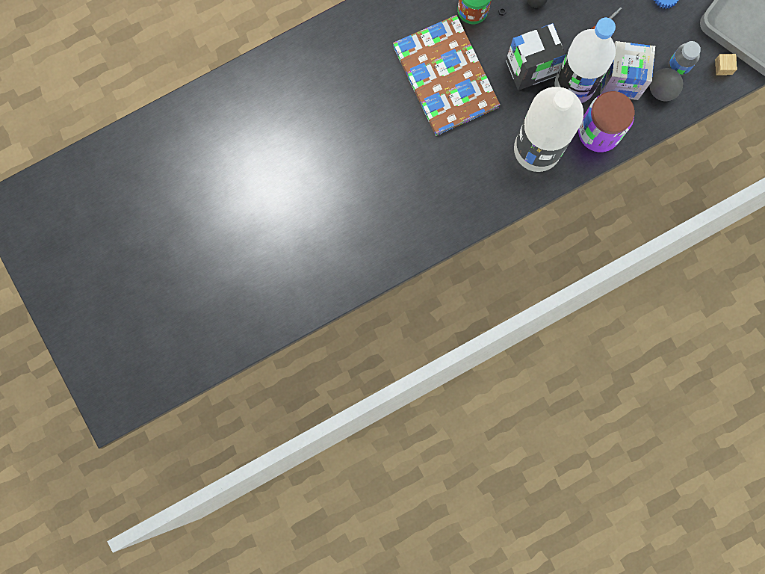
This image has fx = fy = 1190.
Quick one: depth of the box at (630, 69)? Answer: Measured from the camera, the box at (630, 69) is 208 cm away.
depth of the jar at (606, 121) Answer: By my estimate, the jar at (606, 121) is 205 cm from the camera.
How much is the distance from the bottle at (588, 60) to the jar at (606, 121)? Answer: The direct distance between the bottle at (588, 60) and the jar at (606, 121) works out to 12 cm.
